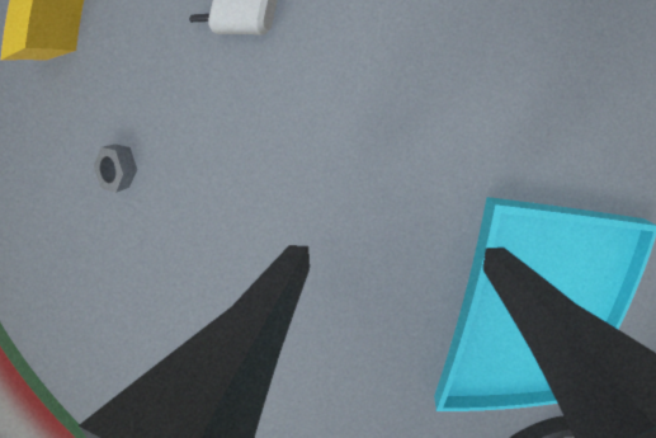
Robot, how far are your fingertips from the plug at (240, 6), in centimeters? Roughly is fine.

roughly 13 cm

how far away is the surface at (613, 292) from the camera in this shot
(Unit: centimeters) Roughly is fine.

roughly 16 cm

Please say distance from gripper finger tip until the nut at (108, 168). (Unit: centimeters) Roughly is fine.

roughly 18 cm

